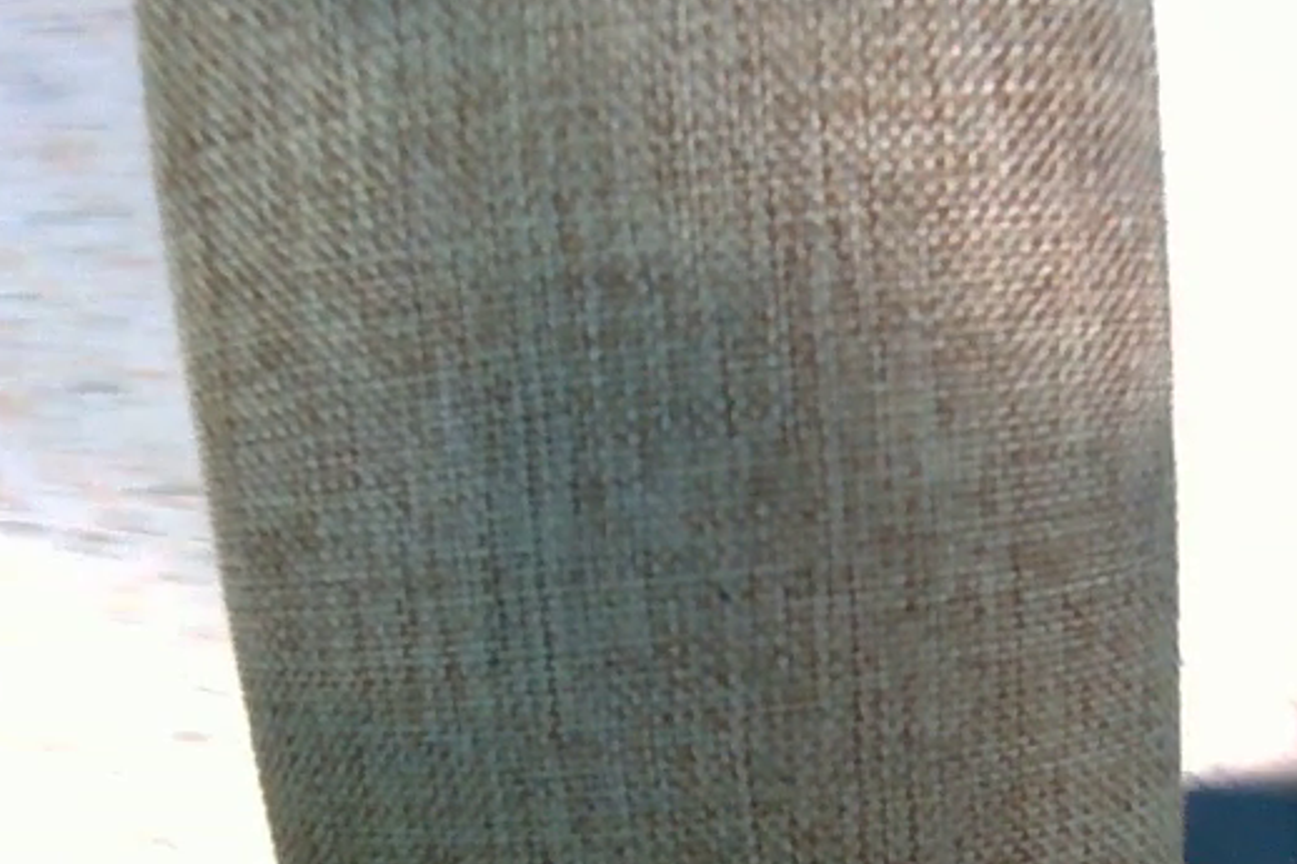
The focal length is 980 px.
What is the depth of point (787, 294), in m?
0.057
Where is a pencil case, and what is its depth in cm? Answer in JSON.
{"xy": [687, 527], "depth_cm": 5.8}
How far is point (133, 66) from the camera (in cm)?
13.6
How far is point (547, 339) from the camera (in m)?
0.057
